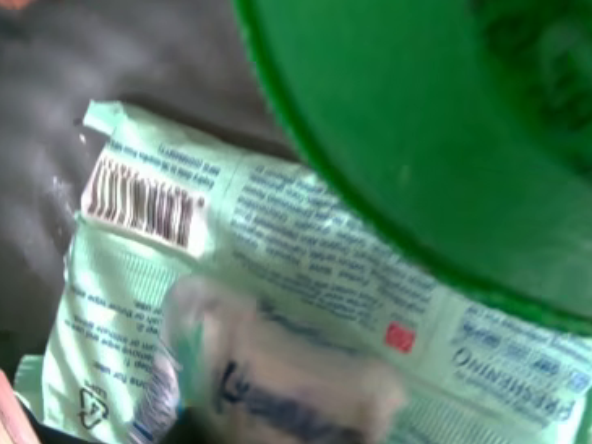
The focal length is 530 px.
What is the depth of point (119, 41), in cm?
12.1
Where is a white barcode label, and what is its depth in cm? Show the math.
Pixel: (135, 201)
Opposite edges: (138, 234), (161, 177)
Span in pixels = √((161 - 138)² + (234 - 177)²) = 61 px
Actual span ≈ 1.3 cm
Depth = focal length · actual span / span in pixels = 530 · 1.3 / 61 = 11.3 cm
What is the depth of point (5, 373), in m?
0.129
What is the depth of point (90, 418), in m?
0.117
